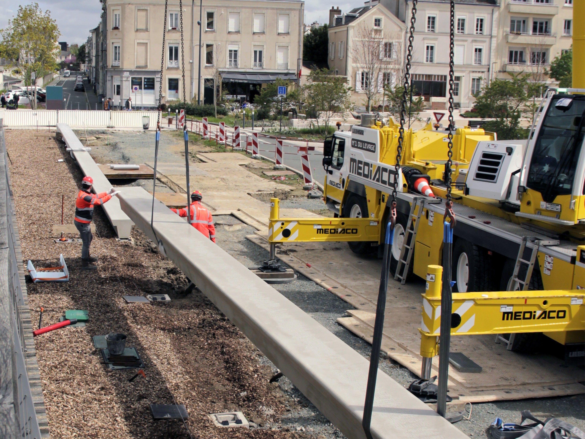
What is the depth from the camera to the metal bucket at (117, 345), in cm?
684.8
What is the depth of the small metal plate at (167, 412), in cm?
581.6
